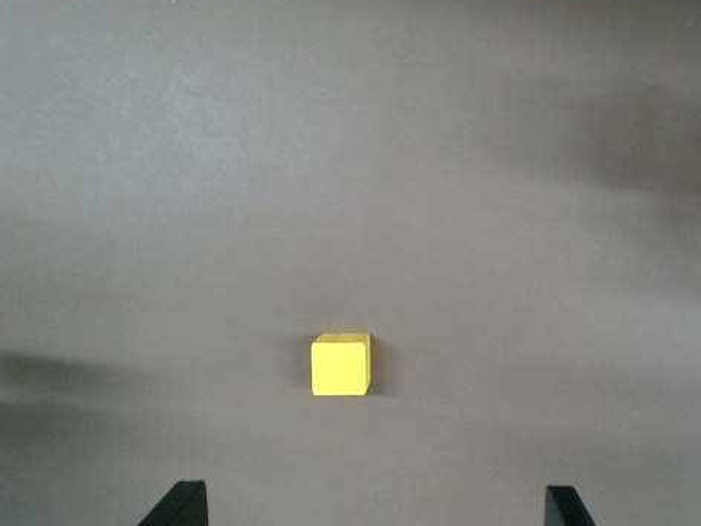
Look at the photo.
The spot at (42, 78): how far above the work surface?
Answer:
0.0 in
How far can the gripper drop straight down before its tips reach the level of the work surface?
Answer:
15.9 in
